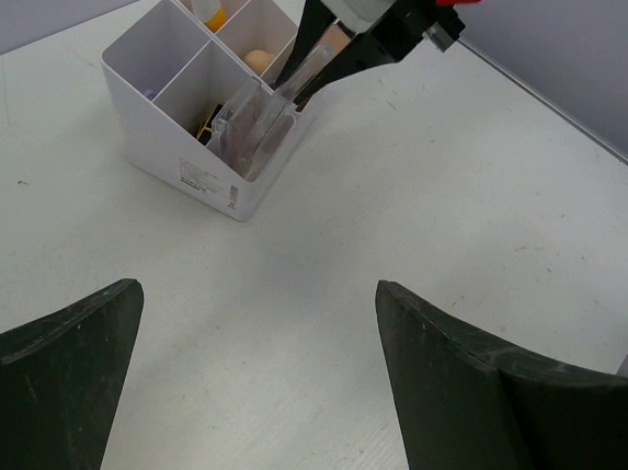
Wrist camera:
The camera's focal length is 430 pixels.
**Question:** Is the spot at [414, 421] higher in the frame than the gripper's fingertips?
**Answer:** no

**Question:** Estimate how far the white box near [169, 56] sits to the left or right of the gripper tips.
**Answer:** left by 94 millimetres

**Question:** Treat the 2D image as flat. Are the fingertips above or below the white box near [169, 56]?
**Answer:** below

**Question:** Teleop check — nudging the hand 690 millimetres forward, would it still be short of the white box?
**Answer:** no

